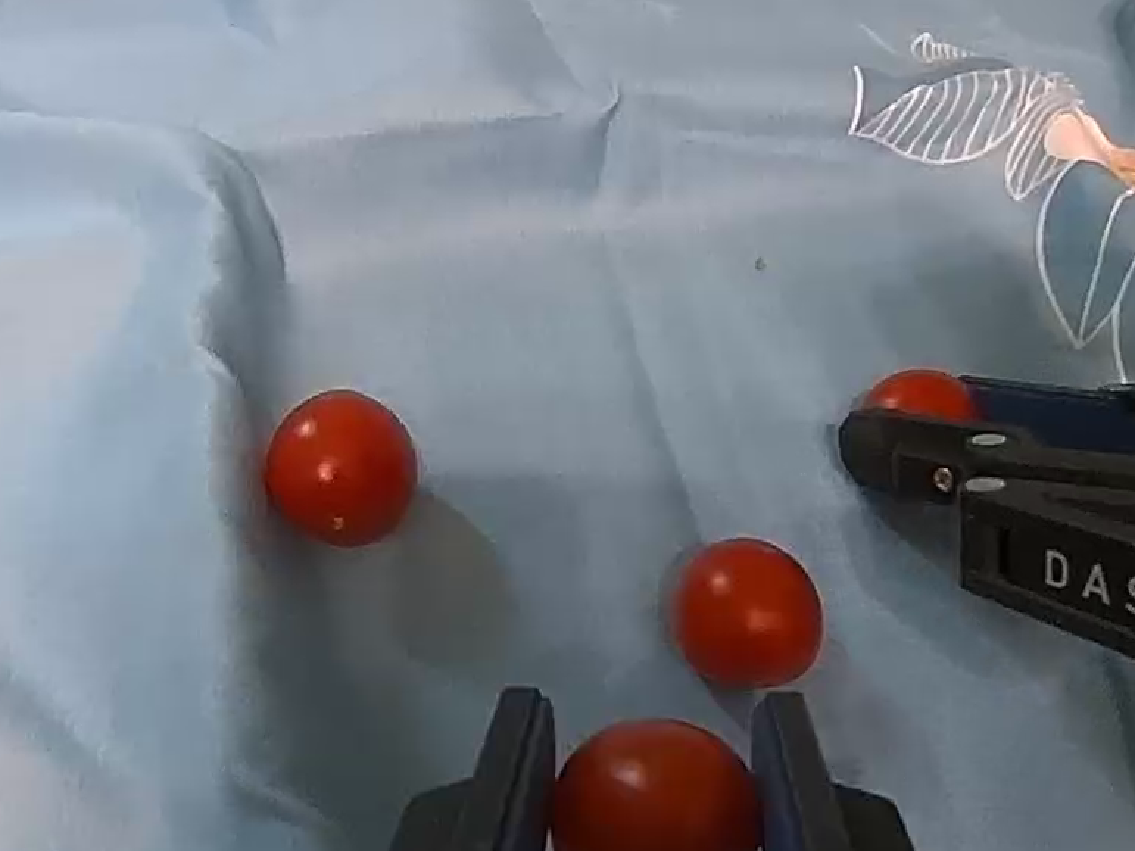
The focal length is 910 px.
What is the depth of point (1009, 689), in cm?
19.0
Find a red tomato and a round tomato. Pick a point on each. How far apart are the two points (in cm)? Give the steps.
Red tomato: pixel (657, 814), depth ≈ 10.3 cm
Round tomato: pixel (747, 616), depth ≈ 16.6 cm
Offset across the image ≈ 2.2 cm
Depth offset = 16.6 − 10.3 = 6.3 cm
Total distance = √(offset across the image² + depth offset²) = √(2.2² + 6.3²) = 6.7 cm
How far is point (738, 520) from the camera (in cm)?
20.3
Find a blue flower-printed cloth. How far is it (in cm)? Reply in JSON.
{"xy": [346, 30], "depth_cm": 23.5}
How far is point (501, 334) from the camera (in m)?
0.22
